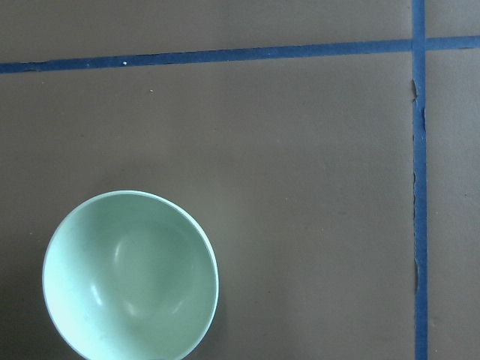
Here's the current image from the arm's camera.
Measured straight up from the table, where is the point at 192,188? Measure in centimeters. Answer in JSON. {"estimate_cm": 0.0}
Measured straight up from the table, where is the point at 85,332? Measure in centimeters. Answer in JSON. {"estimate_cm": 4.3}
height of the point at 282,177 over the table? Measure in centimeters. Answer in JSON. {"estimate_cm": 0.0}
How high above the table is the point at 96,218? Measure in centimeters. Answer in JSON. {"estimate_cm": 4.0}
